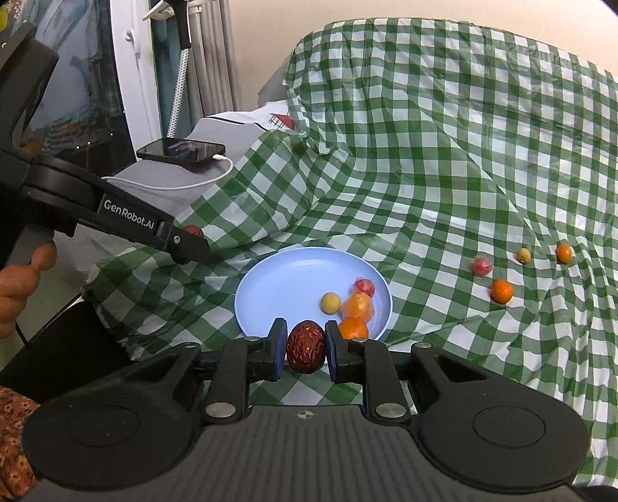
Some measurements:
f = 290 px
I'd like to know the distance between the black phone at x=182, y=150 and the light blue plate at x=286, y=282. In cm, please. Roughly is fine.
Around 28 centimetres.

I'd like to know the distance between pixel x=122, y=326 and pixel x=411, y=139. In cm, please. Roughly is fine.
Around 61 centimetres.

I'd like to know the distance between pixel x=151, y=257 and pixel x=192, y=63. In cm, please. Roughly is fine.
Around 75 centimetres.

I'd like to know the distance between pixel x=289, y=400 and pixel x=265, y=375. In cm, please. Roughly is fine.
Around 22 centimetres.

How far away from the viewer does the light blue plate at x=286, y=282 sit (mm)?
Depth: 413 millimetres.

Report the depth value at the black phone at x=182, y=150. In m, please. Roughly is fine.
0.42 metres, roughly.

